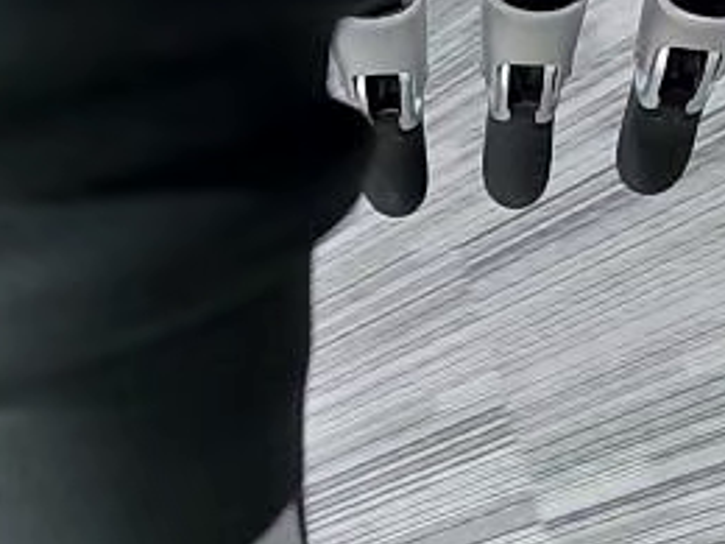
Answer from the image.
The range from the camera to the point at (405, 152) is 0.175 m.
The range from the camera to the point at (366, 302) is 0.801 m.
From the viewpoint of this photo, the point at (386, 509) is 0.757 m away.
